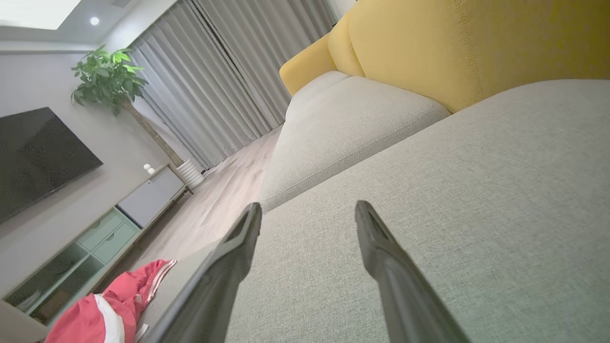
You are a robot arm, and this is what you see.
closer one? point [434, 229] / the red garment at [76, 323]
Point [434, 229]
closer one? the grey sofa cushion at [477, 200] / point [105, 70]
The grey sofa cushion at [477, 200]
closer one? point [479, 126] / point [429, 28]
Point [479, 126]
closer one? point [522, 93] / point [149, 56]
Point [522, 93]
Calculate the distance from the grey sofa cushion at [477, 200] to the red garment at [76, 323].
59.2 cm
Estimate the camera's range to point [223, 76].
335.0 cm
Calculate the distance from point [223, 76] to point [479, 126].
368.5 cm
